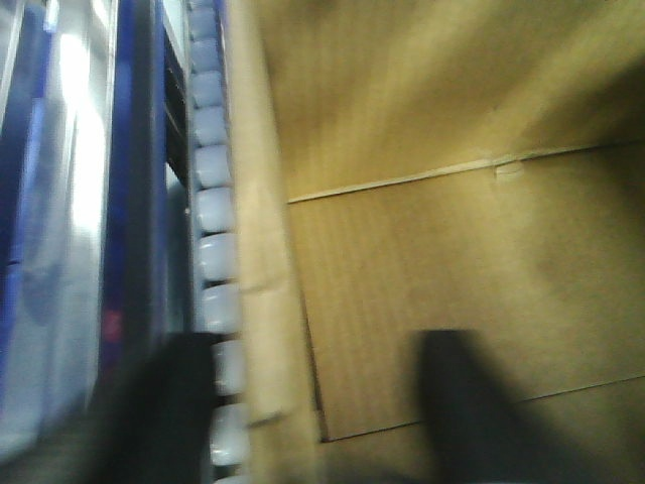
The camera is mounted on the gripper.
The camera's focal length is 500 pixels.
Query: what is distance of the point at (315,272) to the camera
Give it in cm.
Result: 31.3 cm
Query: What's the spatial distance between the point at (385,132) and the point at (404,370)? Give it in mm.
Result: 137 mm
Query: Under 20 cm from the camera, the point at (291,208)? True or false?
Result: false
